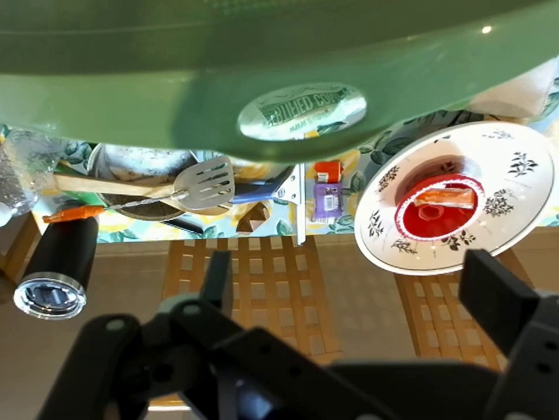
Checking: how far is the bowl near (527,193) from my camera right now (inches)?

Estimated at 28.9in.

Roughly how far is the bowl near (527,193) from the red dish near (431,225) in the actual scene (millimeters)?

Best guess: 164mm.

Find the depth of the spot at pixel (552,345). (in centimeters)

Its depth is about 9.3cm.

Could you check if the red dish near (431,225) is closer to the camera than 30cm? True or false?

false

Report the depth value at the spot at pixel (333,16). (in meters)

0.136m, roughly.

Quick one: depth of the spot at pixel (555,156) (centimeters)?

About 64.4cm from the camera.

